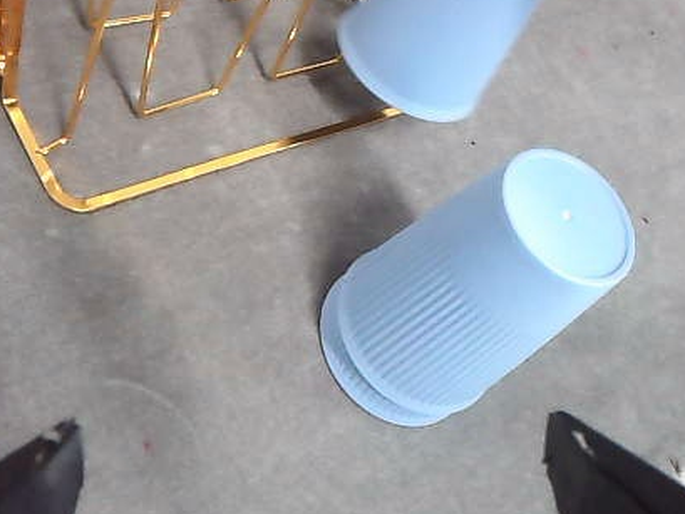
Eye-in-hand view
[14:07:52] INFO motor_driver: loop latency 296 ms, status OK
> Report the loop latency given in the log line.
296 ms
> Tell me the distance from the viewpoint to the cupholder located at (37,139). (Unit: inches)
Approx. 13.2 in.
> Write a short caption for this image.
Pale blue cup and a golden rack on a grey surface.
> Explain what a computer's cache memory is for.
It keeps frequently used data close to the processor so it can be accessed faster.
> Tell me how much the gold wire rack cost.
I can't tell its price from a photo.
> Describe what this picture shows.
A light blue ribbed plastic cup sits upside down on a grey surface between dark gripper fingers, with another light blue object and a gold wire rack near the top.
